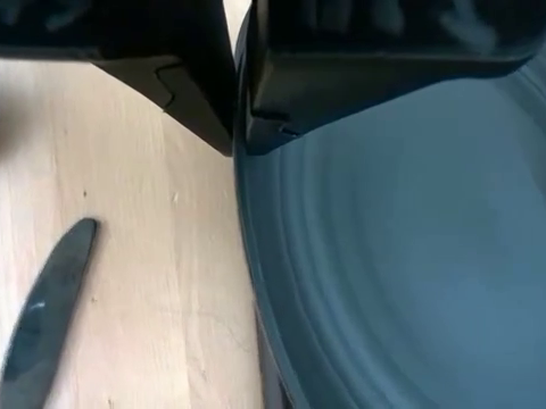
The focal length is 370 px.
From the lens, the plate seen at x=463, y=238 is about 6.1 inches away.
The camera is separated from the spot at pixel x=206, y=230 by 6.8 inches.
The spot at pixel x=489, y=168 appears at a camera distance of 6.4 inches.
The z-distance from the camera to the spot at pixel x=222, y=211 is 6.9 inches.
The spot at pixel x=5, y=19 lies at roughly 1.4 inches from the camera.
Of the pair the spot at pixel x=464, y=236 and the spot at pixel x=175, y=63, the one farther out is the spot at pixel x=464, y=236.
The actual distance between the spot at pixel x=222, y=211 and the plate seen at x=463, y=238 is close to 4.3 inches.
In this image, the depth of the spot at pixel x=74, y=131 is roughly 6.6 inches.
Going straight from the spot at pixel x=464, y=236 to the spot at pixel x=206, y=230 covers 4.5 inches.
